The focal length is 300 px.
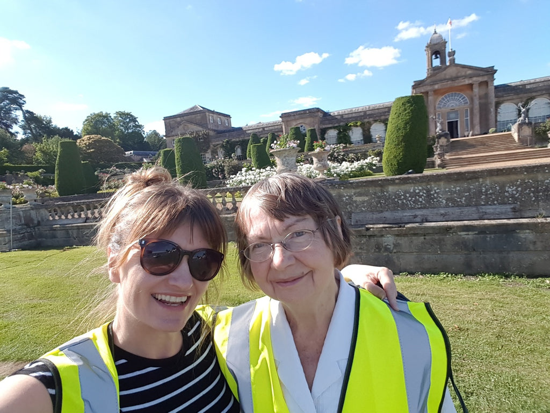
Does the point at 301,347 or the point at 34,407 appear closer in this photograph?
the point at 34,407

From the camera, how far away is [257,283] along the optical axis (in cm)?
148

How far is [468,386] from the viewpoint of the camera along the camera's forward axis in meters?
2.41

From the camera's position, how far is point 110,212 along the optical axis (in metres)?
1.49

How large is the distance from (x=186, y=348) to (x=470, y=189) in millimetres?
5858

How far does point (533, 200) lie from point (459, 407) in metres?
4.54

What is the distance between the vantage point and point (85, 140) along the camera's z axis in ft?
132

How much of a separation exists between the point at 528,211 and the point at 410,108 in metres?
9.64

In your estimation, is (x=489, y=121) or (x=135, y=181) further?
(x=489, y=121)

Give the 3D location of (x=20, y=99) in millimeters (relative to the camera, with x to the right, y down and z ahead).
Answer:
(-46217, -19473, 55406)

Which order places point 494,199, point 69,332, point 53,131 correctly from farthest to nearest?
point 53,131, point 494,199, point 69,332

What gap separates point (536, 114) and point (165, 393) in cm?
3650

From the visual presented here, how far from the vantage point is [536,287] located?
4.07 m

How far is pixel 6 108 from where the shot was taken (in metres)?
54.1

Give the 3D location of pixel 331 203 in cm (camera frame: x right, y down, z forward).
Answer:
(27, -1, 147)

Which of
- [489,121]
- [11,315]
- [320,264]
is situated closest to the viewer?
[320,264]

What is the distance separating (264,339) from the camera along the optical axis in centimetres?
141

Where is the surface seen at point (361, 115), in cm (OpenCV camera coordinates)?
(902, -941, 3169)

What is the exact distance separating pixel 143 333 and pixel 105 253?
0.49 metres

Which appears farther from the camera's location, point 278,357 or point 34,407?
point 278,357

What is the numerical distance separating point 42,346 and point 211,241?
131 inches

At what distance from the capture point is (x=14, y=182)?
2830cm

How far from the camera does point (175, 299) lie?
131 cm
